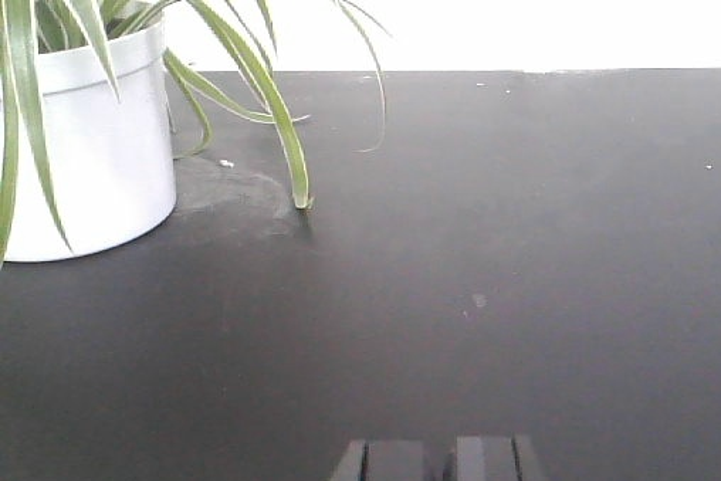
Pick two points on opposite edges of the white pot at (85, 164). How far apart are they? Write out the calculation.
Physical size ≈ 12.6 cm
Edges: (77, 50), (92, 251)
Size in the image = √((92 − 77)² + (251 − 50)²) = 202 px
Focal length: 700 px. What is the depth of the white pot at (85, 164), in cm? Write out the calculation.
Depth = focal length × physical size ÷ size in the image = 700 × 12.6 ÷ 202 = 43.7 cm
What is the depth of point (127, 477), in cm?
30.0
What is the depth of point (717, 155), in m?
0.577
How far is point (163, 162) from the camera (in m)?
0.481
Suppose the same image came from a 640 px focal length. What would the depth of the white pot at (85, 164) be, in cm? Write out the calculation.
Depth = focal length × physical size ÷ size in the image = 640 × 12.6 ÷ 202 = 39.9 cm
